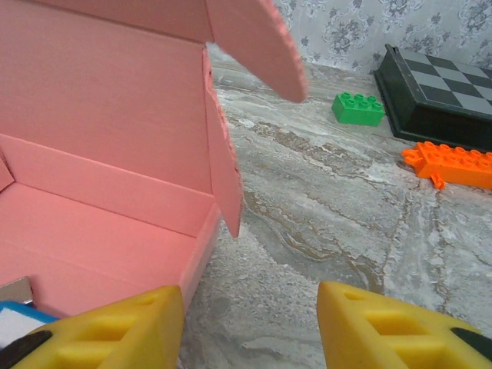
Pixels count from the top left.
would 30 cm of forward travel leave the gripper short of the orange toy at [441, 163]
no
Compute the distance from the fingertips to the green Duplo brick at [352, 109]. Give it in cm. Roughly is fine.
roughly 28 cm
Alignment to the pink box at [120, 178], two components please: lateral and vertical. Give it in cm. Roughly is fine.
7 cm to the left, 0 cm up
Would you say the orange toy at [441, 163] is left or right of the gripper?
right
